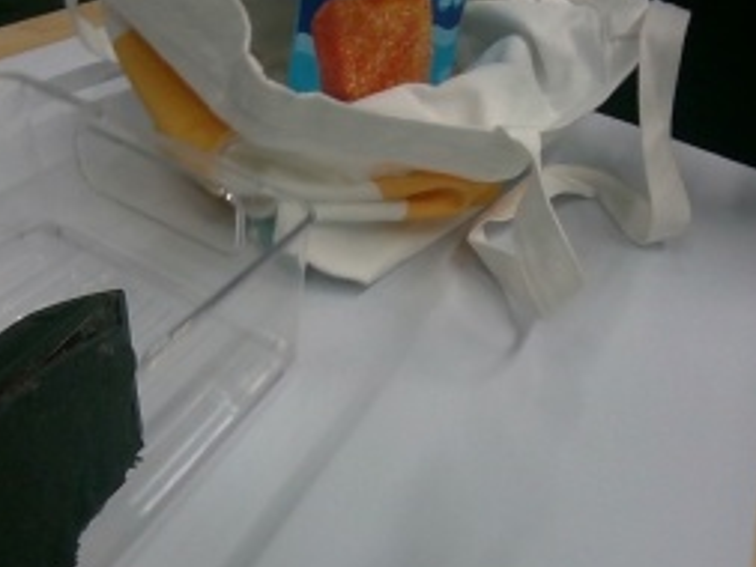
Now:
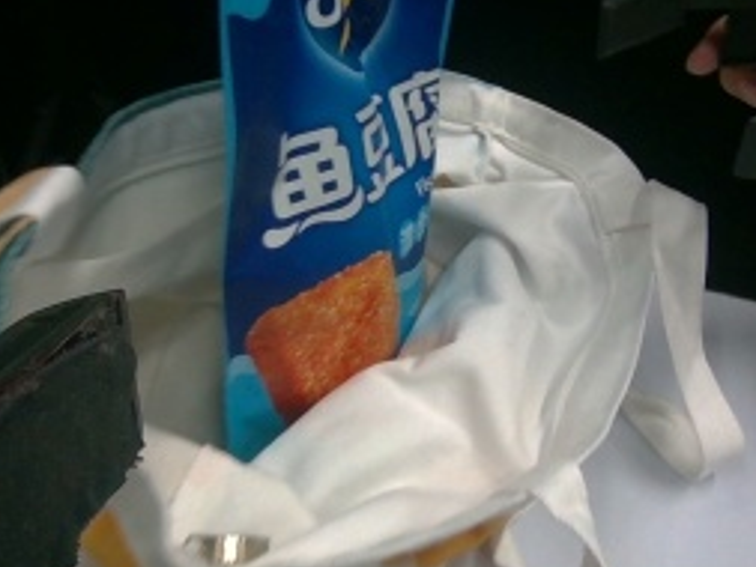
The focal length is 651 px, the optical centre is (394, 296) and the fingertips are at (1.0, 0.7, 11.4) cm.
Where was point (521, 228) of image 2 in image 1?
[542, 30]
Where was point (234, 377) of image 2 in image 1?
[297, 52]
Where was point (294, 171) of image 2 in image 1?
out of view
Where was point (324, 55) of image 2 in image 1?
out of view
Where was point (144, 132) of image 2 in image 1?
out of view
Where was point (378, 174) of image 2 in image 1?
out of view
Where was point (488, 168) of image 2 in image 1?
out of view
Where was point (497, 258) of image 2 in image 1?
[517, 45]
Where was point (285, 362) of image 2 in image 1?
[337, 56]
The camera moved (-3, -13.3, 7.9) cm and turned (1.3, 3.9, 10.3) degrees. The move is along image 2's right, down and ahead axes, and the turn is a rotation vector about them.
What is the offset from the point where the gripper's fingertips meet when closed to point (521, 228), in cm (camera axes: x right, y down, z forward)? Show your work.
In image 1: (542, 30)
Lens distortion: small
Without the rotation = (542, 30) rotated by (-1.3, -3.9, -10.3) degrees = (448, 32)
Shift in y = 32 − 228 = -196 px
Pixels from centre = 32 − 296 = -264 px
Depth = (focal length × move down − pixels from centre × move ahead) / shift = (651 × (-13.3) − (-264) × 7.9) / (-196) = (-8658.3 − (-2085.6)) / (-196) = -6572.7 / (-196) = 33.5 cm
Right of the camera = (x − centre x) × depth / focal length = (521 − 394) × 33.5 / 651 = 6.5 cm
Down from the camera = (y − centre y) × depth / focal length = (228 − 296) × 33.5 / 651 = -3.5 cm
From the fingertips = (right, down, depth) − fingertips = (6.5, -3.5, 33.5) − (1.0, 0.7, 11.4) = (5.5, -4.2, 22.1) cm
Between the fingers? no
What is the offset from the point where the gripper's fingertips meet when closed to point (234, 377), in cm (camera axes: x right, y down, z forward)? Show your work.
In image 1: (297, 52)
Lens distortion: small
Without the rotation = (297, 52) rotated by (-1.3, -3.9, -10.3) degrees = (211, 91)
Shift in y = 91 − 377 = -286 px
Pixels from centre = 91 − 296 = -205 px
Depth = (focal length × move down − pixels from centre × move ahead) / shift = (651 × (-13.3) − (-205) × 7.9) / (-286) = (-8658.3 − (-1619.5)) / (-286) = -7038.8 / (-286) = 24.6 cm
Right of the camera = (x − centre x) × depth / focal length = (234 − 394) × 24.6 / 651 = -6.0 cm
Down from the camera = (y − centre y) × depth / focal length = (377 − 296) × 24.6 / 651 = 3.1 cm
From the fingertips = (right, down, depth) − fingertips = (-6.0, 3.1, 24.6) − (1.0, 0.7, 11.4) = (-7.0, 2.4, 13.2) cm
Between the fingers? no
